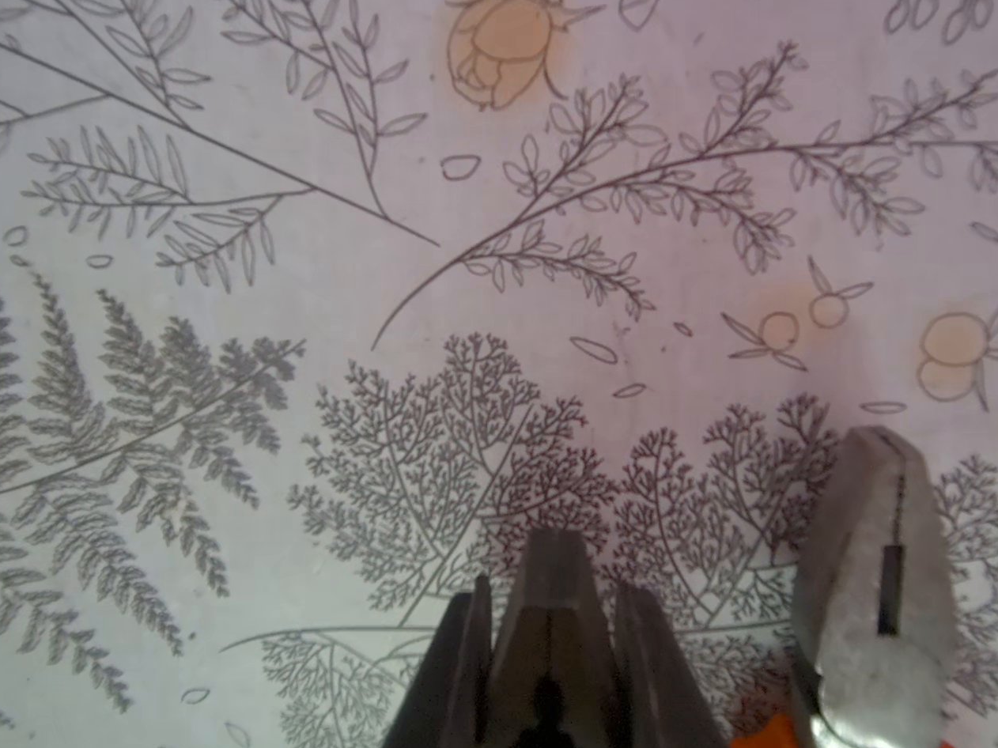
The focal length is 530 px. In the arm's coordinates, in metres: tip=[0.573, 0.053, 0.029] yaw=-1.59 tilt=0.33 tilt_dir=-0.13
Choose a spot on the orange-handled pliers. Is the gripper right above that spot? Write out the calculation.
Orange-handled pliers: pixel (856, 746)
Spot straight below the gripper: (549, 627)
Gap right in the picture ≈ 0.051 m
Gap up in the picture ≈ -0.014 m
Picture right, in the arm's axes = (cos(yaw), sin(yaw)) = (cos(-1.59), sin(-1.59)) = (-0.019, -1.000)
Picture up, in the arm's axes = (-sin(yaw), cos(yaw)) = (1.000, -0.019)
Move = gap right · picture right + gap up · picture up = 0.051 · (-0.019, -1.000) + (-0.014) · (1.000, -0.019) = (-0.015, -0.051) m
Goal = tip + move = (0.573, 0.053) + (-0.015, -0.051) = (0.558, 0.002) m
Length of the move = √((-0.015)² + (-0.051)²) = 0.053 m
Lined up (within 0.02 m)? 0.053 ≥ 0.02, so no
